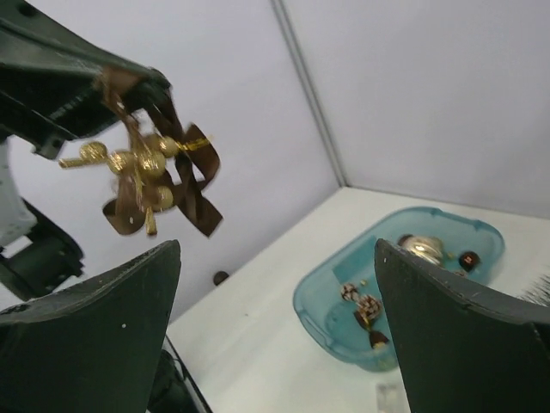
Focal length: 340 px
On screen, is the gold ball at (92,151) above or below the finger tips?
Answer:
above
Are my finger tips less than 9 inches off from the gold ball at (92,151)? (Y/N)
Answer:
Y
